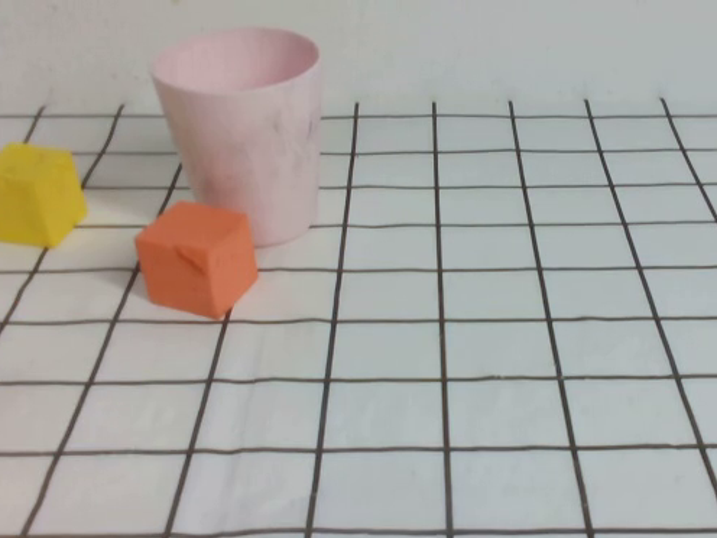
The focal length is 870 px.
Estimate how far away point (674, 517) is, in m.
0.272
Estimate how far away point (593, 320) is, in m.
0.346
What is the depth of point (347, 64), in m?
0.489
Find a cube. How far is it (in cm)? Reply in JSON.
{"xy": [32, 206], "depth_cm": 37.4}
